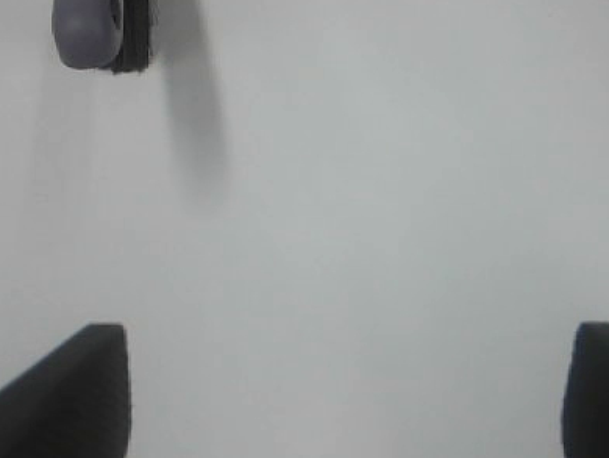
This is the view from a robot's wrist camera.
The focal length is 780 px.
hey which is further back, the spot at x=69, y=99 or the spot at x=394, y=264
the spot at x=69, y=99
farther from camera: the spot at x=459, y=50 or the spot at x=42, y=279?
the spot at x=459, y=50
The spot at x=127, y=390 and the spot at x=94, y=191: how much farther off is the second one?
31.8 centimeters
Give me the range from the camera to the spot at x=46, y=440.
9.2 centimeters
